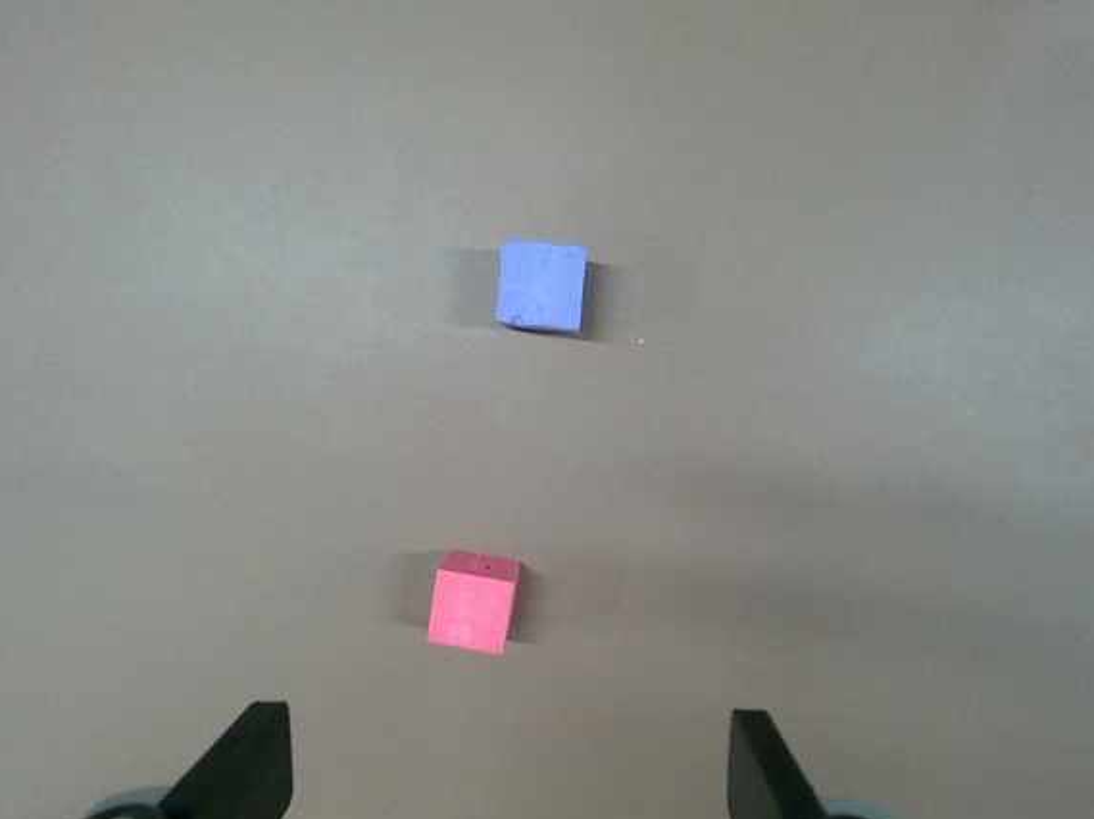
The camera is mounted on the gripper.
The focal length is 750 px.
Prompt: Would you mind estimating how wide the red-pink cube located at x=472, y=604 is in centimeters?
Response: 6.3

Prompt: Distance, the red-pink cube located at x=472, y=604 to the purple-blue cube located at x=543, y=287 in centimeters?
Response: 24.3

